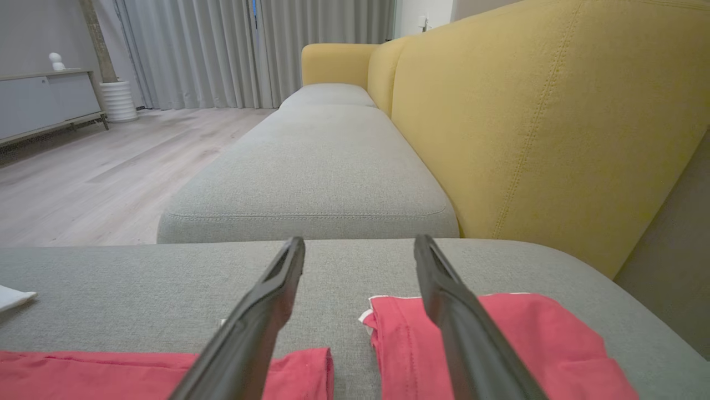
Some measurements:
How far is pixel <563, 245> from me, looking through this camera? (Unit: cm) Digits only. 45.2
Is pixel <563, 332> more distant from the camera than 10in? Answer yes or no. No
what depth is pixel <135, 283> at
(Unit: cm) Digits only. 25.7
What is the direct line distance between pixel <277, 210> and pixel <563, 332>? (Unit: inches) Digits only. 16.1
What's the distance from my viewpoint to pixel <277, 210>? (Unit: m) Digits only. 0.468
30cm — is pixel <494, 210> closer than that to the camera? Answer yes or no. No
